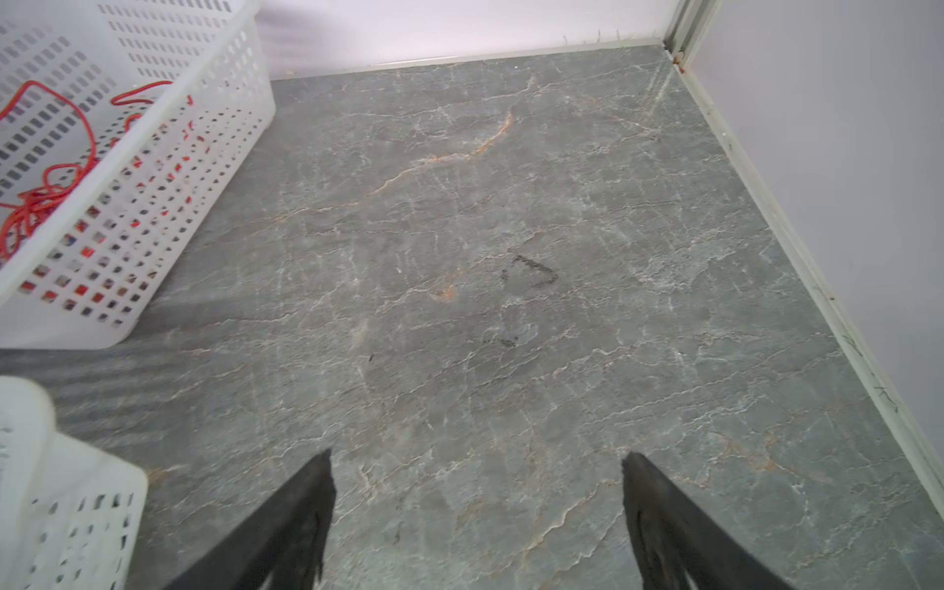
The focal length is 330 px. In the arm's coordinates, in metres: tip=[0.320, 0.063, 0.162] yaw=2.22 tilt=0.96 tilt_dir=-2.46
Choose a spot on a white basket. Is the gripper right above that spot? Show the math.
White basket: at (83, 275)
Going straight down, the gripper lands at: (481, 473)
Offset right in the picture ≈ -0.263 m
Offset up in the picture ≈ 0.110 m
Picture right, in the arm's axes = (cos(yaw), sin(yaw)) = (cos(2.22), sin(2.22)) = (-0.605, 0.797)
Picture up, in the arm's axes = (-sin(yaw), cos(yaw)) = (-0.797, -0.605)
Move = offset right · picture right + offset up · picture up = -0.263 · (-0.605, 0.797) + 0.110 · (-0.797, -0.605) = (0.071, -0.276) m
Target = tip + move = (0.320, 0.063) + (0.071, -0.276) = (0.391, -0.213) m
Distance to move = √(0.071² + (-0.276)²) = 0.285 m
Lined up (within 0.02 m)? 0.285 ≥ 0.02, so no
